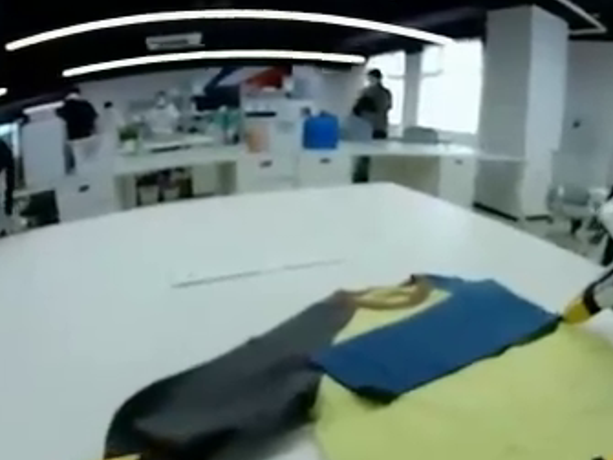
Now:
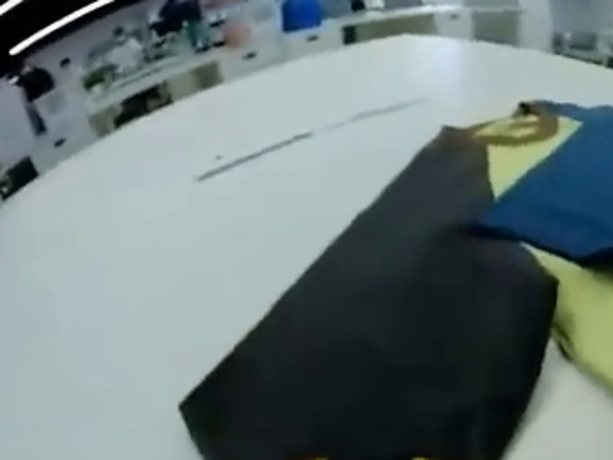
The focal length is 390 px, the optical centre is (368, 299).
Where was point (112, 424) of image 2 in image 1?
[85, 407]
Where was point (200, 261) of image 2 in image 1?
[158, 340]
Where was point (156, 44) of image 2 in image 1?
[193, 117]
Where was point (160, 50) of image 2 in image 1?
[195, 124]
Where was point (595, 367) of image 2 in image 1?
[324, 443]
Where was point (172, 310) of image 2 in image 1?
[134, 362]
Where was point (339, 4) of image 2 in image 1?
[362, 129]
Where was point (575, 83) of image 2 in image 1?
[490, 254]
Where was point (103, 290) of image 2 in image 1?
[97, 338]
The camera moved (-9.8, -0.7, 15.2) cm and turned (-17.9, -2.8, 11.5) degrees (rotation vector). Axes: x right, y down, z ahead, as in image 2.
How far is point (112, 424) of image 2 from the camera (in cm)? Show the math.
In image 1: (85, 407)
Lens distortion: too large to triangulate
Depth ≈ 15.4 cm
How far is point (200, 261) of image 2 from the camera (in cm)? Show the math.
In image 1: (158, 340)
Lens distortion: too large to triangulate
Depth ≈ 23.9 cm
